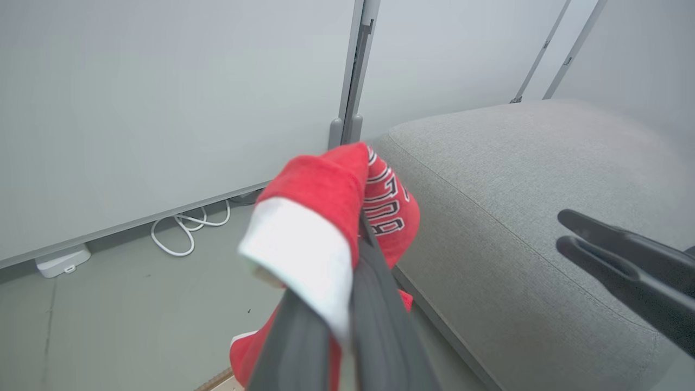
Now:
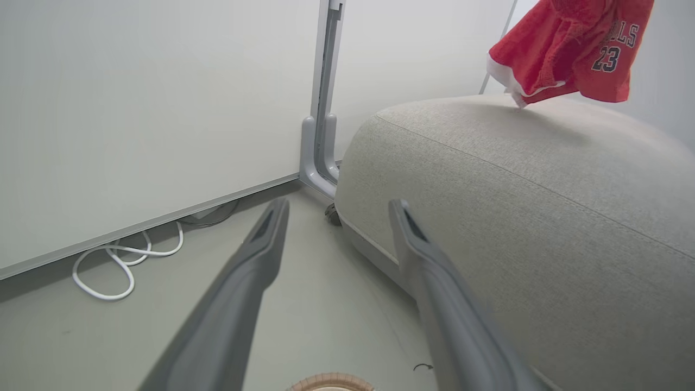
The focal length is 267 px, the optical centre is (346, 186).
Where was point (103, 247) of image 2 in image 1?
[172, 216]
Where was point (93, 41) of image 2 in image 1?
[170, 71]
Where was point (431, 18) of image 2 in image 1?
[467, 22]
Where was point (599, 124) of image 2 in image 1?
[602, 156]
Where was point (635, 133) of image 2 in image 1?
[639, 168]
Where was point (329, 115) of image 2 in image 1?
[356, 116]
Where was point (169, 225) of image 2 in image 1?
[221, 202]
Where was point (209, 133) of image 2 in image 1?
[253, 135]
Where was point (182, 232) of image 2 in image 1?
[229, 208]
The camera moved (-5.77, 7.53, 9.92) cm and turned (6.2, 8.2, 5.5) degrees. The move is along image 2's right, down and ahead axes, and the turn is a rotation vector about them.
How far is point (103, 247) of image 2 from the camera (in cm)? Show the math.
Match in image 1: (172, 216)
Lens distortion: too large to triangulate
Estimated depth ≈ 52.3 cm
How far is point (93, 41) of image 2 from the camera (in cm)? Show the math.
Match in image 1: (170, 71)
Lens distortion: too large to triangulate
Estimated depth ≈ 34.9 cm
